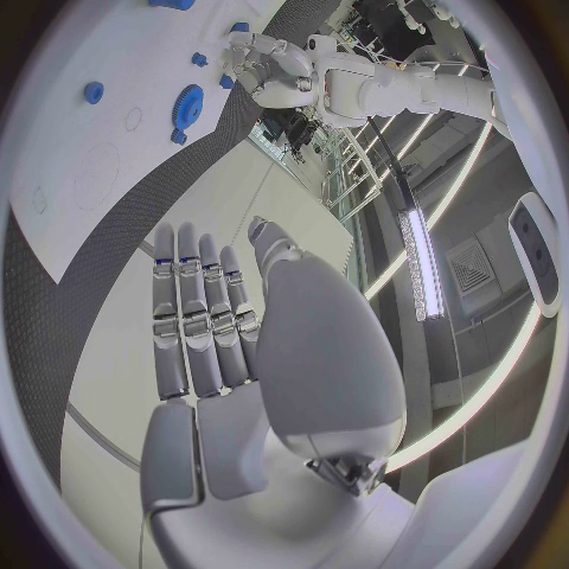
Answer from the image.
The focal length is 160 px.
- From where this photo was taken, how far away is the point at column 328, row 217? Report lengths in feet. Just the number.
= 4.5
- From where this photo was taken, how far away is the point at column 299, row 192? Report lengths in feet. Just the number.
= 4.3
- From where this photo was taken, how far away is the point at column 395, row 229? Report lengths in feet. Just the number.
= 7.8
- From where this photo was taken, how far away is the point at column 301, row 197? Report lengths in feet. Just the number.
= 4.3
- From where this photo was taken, how far away is the point at column 381, row 238? Report lengths in feet. Just the number.
= 8.6
- From where this photo was taken, how far away is the point at column 396, row 327? Report lengths in feet. Just the number.
= 6.6
